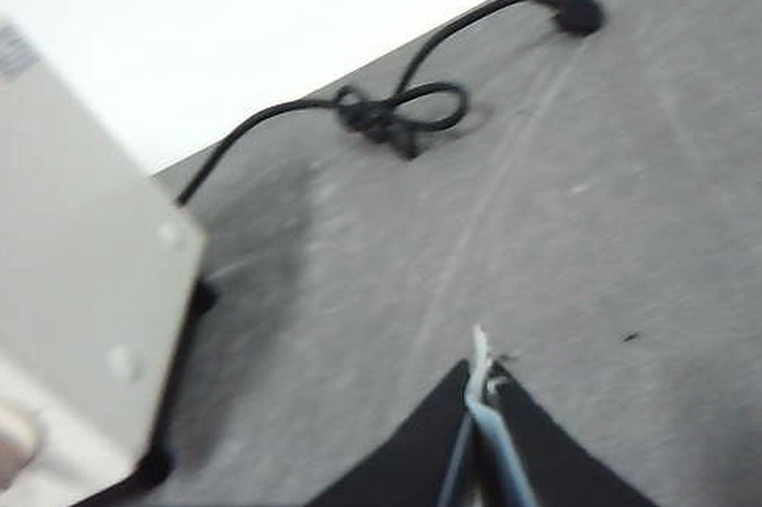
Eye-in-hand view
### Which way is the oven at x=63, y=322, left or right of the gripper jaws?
Left.

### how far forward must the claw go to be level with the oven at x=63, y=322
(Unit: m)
~0.158m.

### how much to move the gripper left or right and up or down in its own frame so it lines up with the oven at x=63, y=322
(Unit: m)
Left by 0.180m; down by 0.071m.

